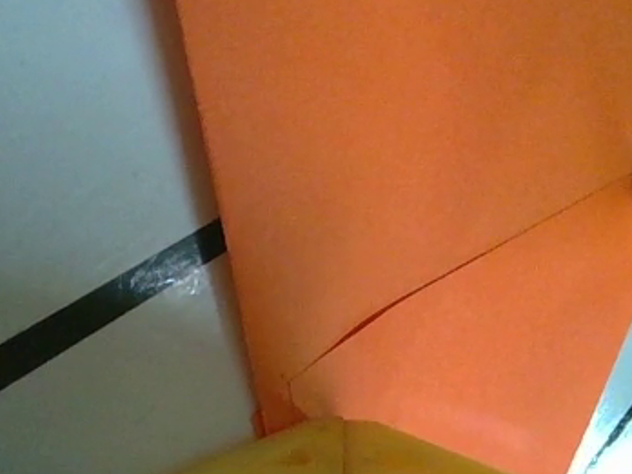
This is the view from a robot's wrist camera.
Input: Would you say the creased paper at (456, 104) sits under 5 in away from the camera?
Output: Yep.
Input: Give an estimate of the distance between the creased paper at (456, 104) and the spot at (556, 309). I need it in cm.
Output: approx 5.2 cm
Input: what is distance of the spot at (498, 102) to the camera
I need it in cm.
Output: 10.4 cm.
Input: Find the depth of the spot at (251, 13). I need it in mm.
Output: About 72 mm.
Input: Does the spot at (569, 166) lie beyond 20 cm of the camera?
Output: Nope.
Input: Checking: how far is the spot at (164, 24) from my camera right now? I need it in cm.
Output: That's 6.7 cm.
